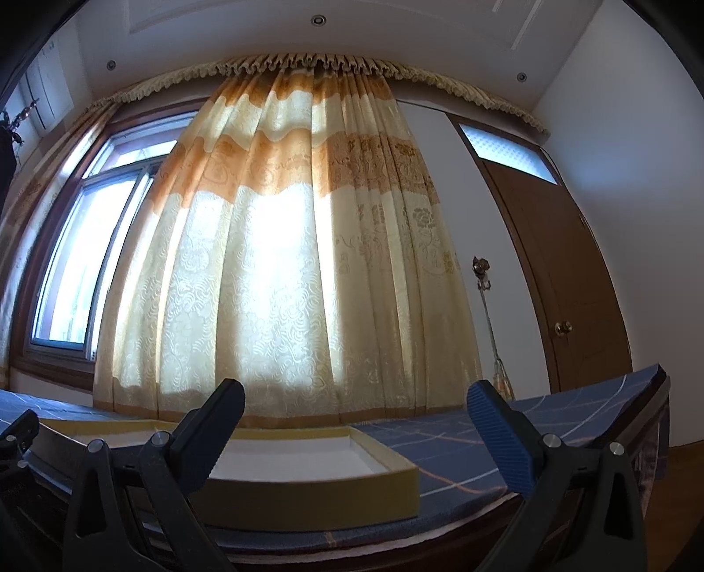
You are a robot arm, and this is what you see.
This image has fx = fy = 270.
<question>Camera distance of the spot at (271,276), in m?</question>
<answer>0.696 m.</answer>
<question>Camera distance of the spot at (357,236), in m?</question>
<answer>0.759 m.</answer>
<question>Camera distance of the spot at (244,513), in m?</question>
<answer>0.096 m.</answer>
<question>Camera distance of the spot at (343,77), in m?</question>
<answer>1.116 m.</answer>
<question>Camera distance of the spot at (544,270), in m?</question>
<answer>0.959 m.</answer>
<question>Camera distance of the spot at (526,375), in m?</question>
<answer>0.777 m.</answer>
